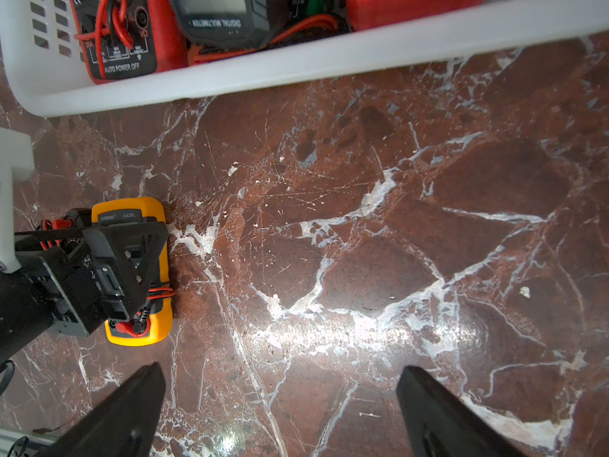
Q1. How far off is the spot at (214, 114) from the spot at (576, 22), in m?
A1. 0.231 metres

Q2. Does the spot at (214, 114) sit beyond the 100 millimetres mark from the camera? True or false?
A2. true

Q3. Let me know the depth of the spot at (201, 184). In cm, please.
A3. 25.2 centimetres

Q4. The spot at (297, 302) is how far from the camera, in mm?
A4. 239 millimetres

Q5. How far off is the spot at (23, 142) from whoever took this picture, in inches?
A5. 6.3 inches

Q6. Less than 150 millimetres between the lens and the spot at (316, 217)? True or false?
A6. false

